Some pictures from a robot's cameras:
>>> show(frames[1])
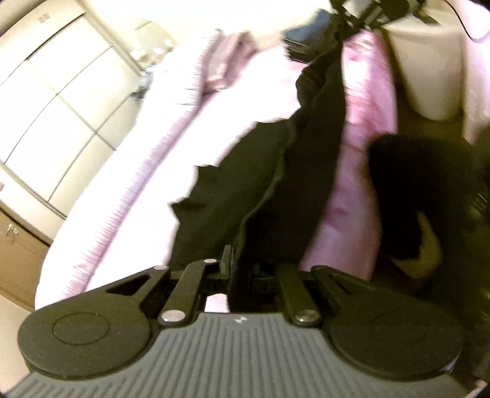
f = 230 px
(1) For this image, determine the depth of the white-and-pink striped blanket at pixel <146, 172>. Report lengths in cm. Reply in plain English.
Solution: From the lens, the white-and-pink striped blanket at pixel <146, 172> is about 92.9 centimeters away.
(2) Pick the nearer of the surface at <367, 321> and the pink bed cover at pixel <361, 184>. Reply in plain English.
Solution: Comparing the surface at <367, 321> and the pink bed cover at pixel <361, 184>, the smaller distance from the camera belongs to the surface at <367, 321>.
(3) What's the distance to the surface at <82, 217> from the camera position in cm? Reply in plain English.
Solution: The surface at <82, 217> is at a depth of 84.5 centimeters.
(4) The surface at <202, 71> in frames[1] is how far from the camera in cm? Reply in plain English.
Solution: The estimated depth of the surface at <202, 71> in frames[1] from the camera is 111.1 centimeters.
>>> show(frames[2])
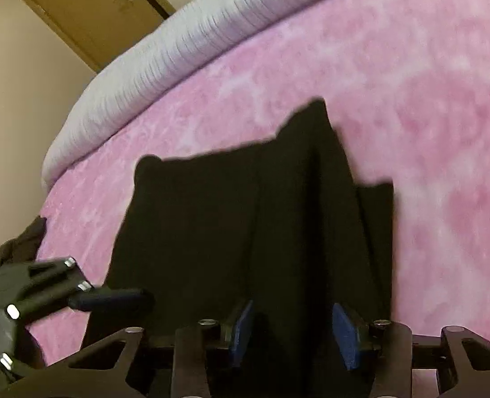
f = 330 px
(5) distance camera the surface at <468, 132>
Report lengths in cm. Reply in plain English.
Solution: The distance from the camera to the surface at <468, 132> comes out to 19.7 centimeters.
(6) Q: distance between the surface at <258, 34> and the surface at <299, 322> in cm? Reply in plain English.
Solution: Taking depth into account, the surface at <258, 34> and the surface at <299, 322> are 68.6 centimeters apart.
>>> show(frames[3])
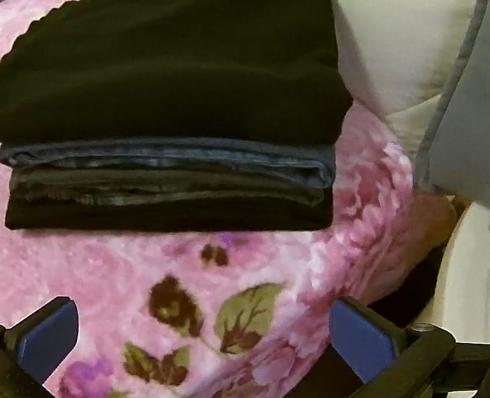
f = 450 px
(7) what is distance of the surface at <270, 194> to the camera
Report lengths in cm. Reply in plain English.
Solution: The z-distance from the camera to the surface at <270, 194> is 43.4 centimeters.
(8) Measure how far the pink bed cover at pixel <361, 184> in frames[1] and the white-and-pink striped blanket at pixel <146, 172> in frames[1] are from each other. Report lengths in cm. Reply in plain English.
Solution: The 3D distance between the pink bed cover at pixel <361, 184> in frames[1] and the white-and-pink striped blanket at pixel <146, 172> in frames[1] comes to 82.9 centimeters.
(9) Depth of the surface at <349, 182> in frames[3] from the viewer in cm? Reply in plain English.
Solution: The z-distance from the camera to the surface at <349, 182> in frames[3] is 48.6 centimeters.
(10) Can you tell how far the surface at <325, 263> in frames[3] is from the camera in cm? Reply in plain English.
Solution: The surface at <325, 263> in frames[3] sits 45.1 centimeters from the camera.
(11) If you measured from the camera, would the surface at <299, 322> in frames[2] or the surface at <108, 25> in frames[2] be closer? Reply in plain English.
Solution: Of the surface at <299, 322> in frames[2] and the surface at <108, 25> in frames[2], the shallower in depth is the surface at <299, 322> in frames[2].
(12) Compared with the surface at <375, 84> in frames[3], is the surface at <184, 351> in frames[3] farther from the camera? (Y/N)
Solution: N.
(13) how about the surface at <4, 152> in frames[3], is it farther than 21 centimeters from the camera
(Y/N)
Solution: Y.
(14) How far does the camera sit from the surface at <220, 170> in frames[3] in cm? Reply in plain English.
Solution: The range from the camera to the surface at <220, 170> in frames[3] is 41.5 centimeters.
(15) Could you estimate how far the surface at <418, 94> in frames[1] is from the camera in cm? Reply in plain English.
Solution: Looking through the camera, the surface at <418, 94> in frames[1] is about 82.2 centimeters away.
